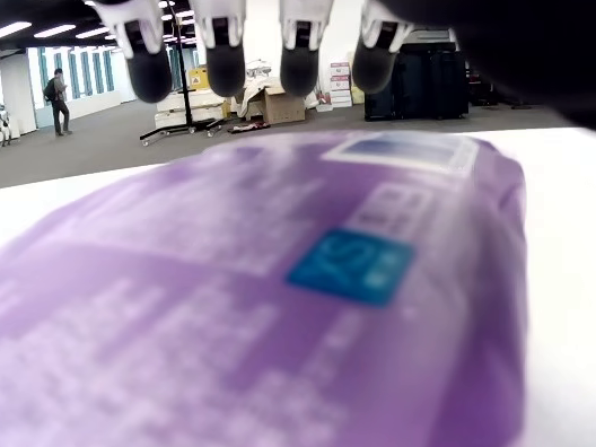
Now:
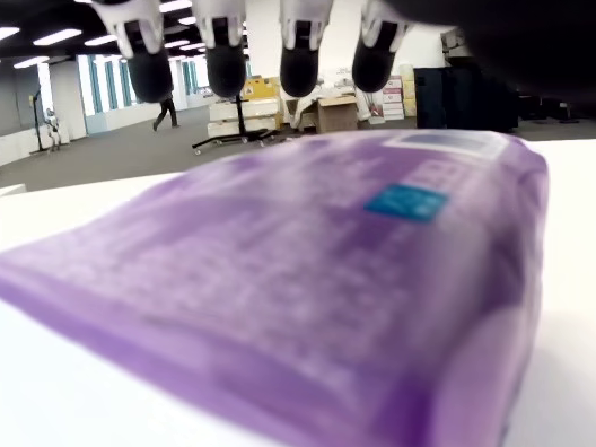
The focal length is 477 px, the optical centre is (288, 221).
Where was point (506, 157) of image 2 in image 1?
[481, 171]
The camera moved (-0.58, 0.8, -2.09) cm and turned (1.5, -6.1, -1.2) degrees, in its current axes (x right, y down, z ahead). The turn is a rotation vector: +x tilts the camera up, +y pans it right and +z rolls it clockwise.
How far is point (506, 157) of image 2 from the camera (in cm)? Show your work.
In image 1: (481, 171)
Lens distortion: too large to triangulate
Depth by eye: about 9.1 cm
